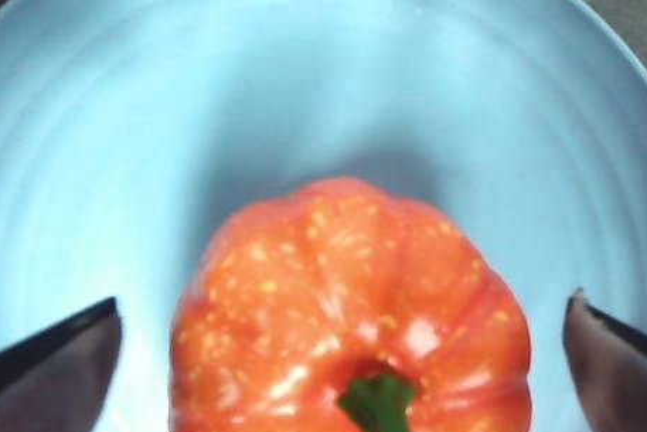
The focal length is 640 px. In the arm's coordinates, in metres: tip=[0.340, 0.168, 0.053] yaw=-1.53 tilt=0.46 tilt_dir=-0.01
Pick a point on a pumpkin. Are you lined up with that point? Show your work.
Pumpkin: pixel (348, 356)
Going straight down, the gripper lands at: (345, 314)
Offset right in the picture: about 0.000 m
Offset up in the picture: about -0.005 m
Picture right, in the arm's axes = (cos(yaw), sin(yaw)) = (cos(-1.53), sin(-1.53)) = (0.041, -0.999)
Picture up, in the arm's axes = (-sin(yaw), cos(yaw)) = (0.999, 0.041)
Move = offset right * picture right + offset up * picture up = 0.000 * (0.041, -0.999) + (-0.005) * (0.999, 0.041) = (-0.005, 0.000) m
Target = tip + move = (0.340, 0.168) + (-0.005, 0.000) = (0.335, 0.168) m
Length of the move = sqrt((-0.005)^2 + 0.000^2) = 0.005 m
Lined up (within 0.02 m)? 0.005 < 0.02, so yes
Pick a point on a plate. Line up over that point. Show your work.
Plate: pixel (307, 67)
Going straight down, the gripper lands at: (345, 314)
Offset right in the picture: about -0.010 m
Offset up in the picture: about 0.063 m
Picture right, in the arm's axes = (cos(yaw), sin(yaw)) = (cos(-1.53), sin(-1.53)) = (0.041, -0.999)
Picture up, in the arm's axes = (-sin(yaw), cos(yaw)) = (0.999, 0.041)
Move = offset right * picture right + offset up * picture up = -0.010 * (0.041, -0.999) + 0.063 * (0.999, 0.041) = (0.063, 0.013) m
Target = tip + move = (0.340, 0.168) + (0.063, 0.013) = (0.403, 0.181) m
Length of the move = sqrt(0.063^2 + 0.013^2) = 0.064 m
Lined up to begin with (within 0.02 m)? 0.064 >= 0.02, so no
